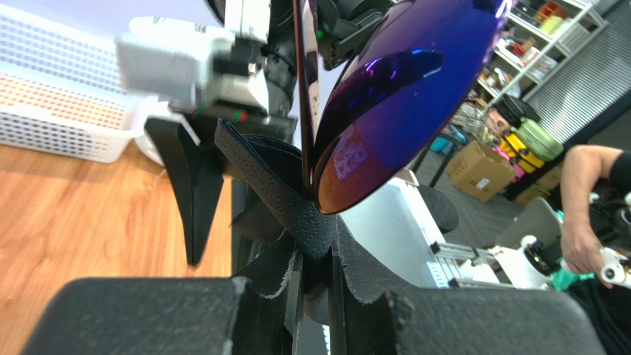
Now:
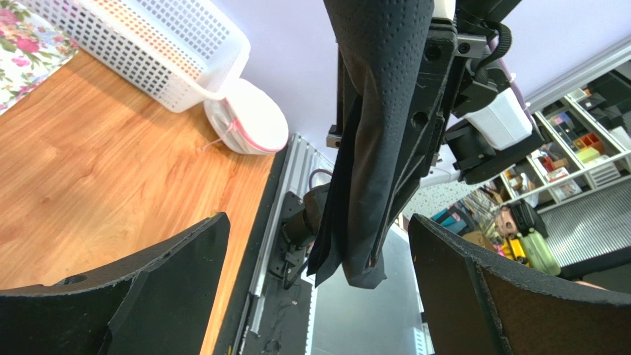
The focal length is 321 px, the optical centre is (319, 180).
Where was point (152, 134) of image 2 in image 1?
[95, 193]
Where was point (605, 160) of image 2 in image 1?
[569, 23]
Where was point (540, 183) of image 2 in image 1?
[516, 71]
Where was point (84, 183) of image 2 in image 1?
[41, 270]
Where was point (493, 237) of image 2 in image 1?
[489, 141]
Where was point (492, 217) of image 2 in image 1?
[482, 123]
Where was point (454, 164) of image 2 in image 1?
hidden
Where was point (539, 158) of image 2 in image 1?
[507, 47]
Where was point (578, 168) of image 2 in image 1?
[546, 42]
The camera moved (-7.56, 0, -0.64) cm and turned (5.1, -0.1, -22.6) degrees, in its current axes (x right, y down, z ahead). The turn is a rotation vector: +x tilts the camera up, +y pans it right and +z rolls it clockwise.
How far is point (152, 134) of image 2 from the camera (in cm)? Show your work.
Match in image 1: (95, 193)
Lens distortion: small
Without the rotation = (95, 193) rotated by (-5.1, 0.1, 22.6) degrees = (103, 134)
Parallax in x = 103 - 152 = -49 px
Pixels from centre = 103 - 319 = -216 px
Depth = (focal length · move right - pixels from centre · move ahead) / parallax = (321 · (-7.56) - (-216) · (-0.64)) / (-49) = (-2426.76 - 138.24) / (-49) = -2565 / (-49) = 52.3 cm
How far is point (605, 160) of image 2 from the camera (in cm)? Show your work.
Match in image 1: (569, 23)
Lens distortion: small
Without the rotation = (569, 23) rotated by (-5.1, 0.1, 22.6) degrees = (599, 160)
Parallax in x = 599 - 605 = -6 px, too small to triangulate
Depth by eye ≈ 371.1 cm
